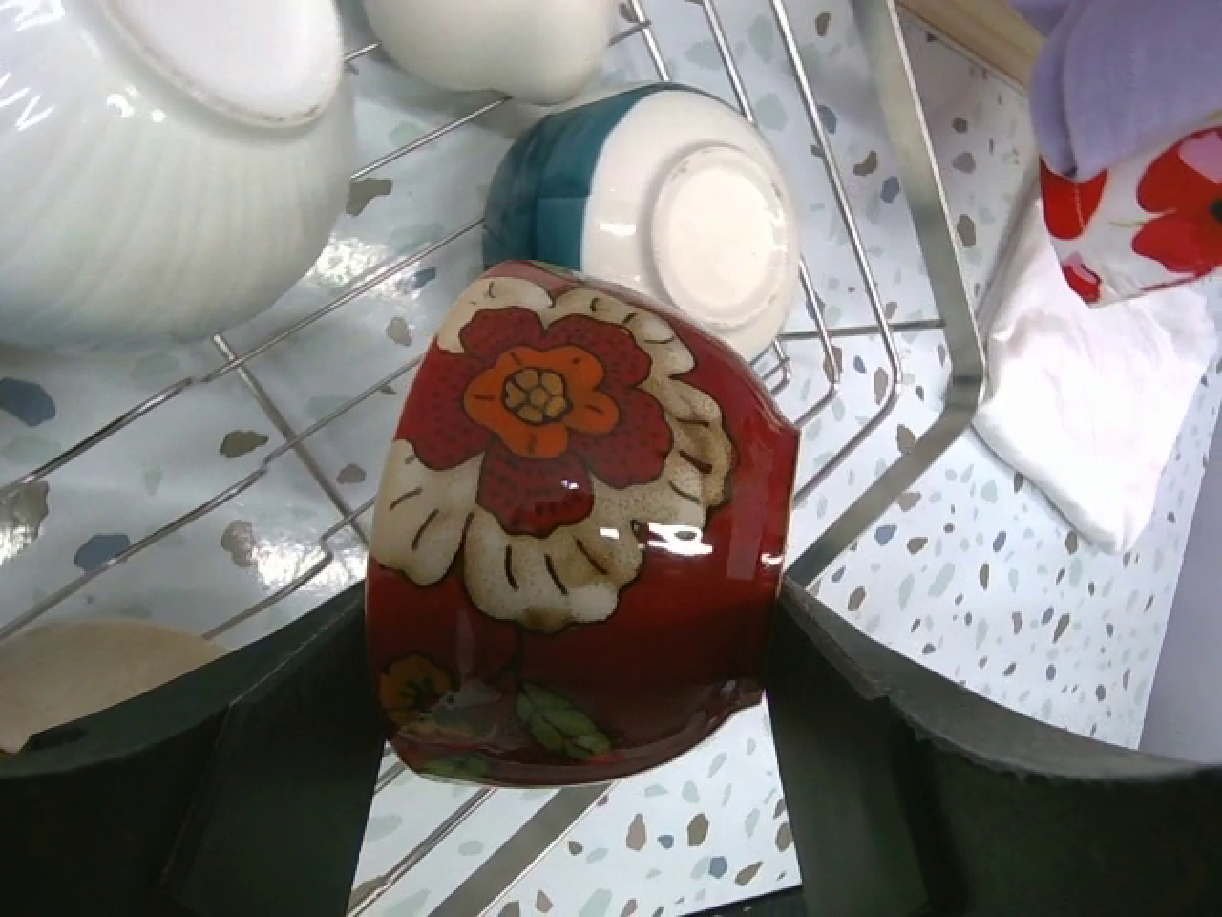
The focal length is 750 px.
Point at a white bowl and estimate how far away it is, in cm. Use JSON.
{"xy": [524, 48], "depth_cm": 22.9}
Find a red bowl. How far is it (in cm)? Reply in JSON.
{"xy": [587, 491], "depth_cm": 11.6}
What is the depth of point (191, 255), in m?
0.15
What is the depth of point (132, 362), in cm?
23.1
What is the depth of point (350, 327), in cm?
26.5
